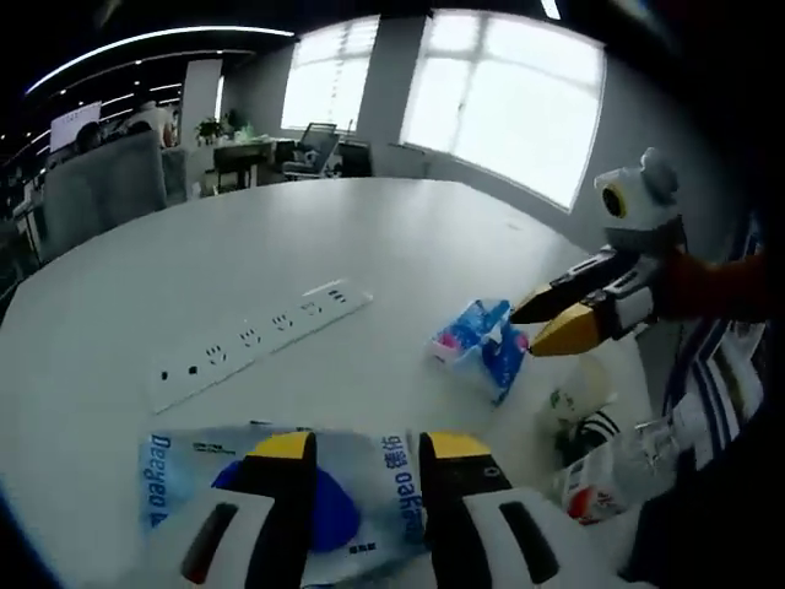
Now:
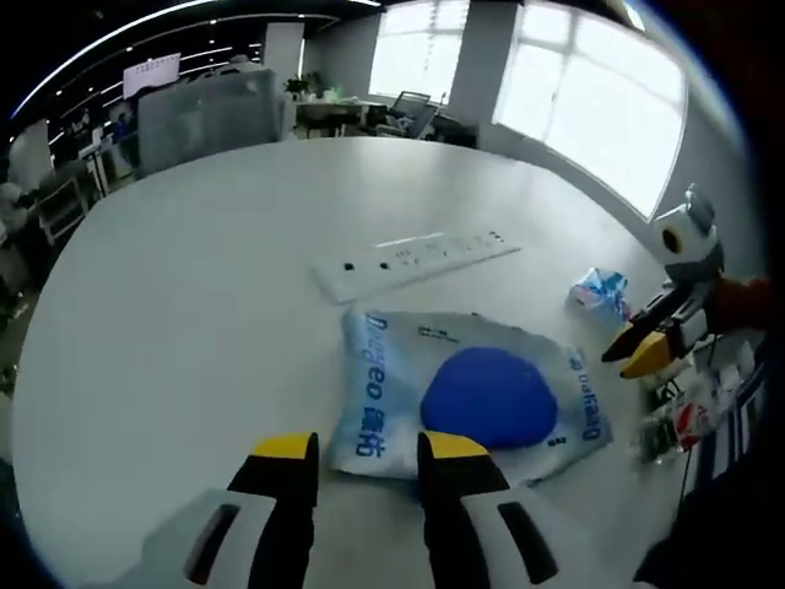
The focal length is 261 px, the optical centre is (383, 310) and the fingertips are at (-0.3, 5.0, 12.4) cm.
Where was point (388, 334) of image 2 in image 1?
[170, 452]
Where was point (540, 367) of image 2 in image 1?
[337, 471]
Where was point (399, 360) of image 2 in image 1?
[179, 478]
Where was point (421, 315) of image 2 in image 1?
[198, 431]
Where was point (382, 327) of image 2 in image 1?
[166, 445]
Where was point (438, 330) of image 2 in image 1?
[212, 444]
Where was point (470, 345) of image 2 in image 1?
[245, 455]
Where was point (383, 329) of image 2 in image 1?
[167, 447]
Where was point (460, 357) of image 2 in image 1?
[231, 469]
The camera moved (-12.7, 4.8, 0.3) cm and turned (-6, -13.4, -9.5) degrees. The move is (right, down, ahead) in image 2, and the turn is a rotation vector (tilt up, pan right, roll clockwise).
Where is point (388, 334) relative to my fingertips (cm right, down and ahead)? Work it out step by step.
Match in image 1: (170, 452)
Lens distortion: too large to triangulate
Estimated depth ≈ 16.5 cm
Right of the camera = (x - centre x) * depth / focal length = (388 - 383) * 16.5 / 261 = 0.3 cm
Down from the camera = (y - centre y) * depth / focal length = (334 - 310) * 16.5 / 261 = 1.5 cm
Offset = (right, down, depth) - fingertips = (0.3, 1.5, 16.5) - (-0.3, 5.0, 12.4) = (0.6, -3.5, 4.1) cm
Is that point where the fingertips would close? no
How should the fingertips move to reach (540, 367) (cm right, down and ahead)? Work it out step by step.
Match in image 1: (337, 471)
Lens distortion: too large to triangulate
Estimated depth ≈ 16.0 cm
Right of the camera ≈ 11.3 cm
Down from the camera ≈ 4.1 cm
Offset = (right, down, depth) - fingertips = (11.3, 4.1, 16.0) - (-0.3, 5.0, 12.4) = (11.6, -0.9, 3.6) cm
Is that point where the fingertips would close? no
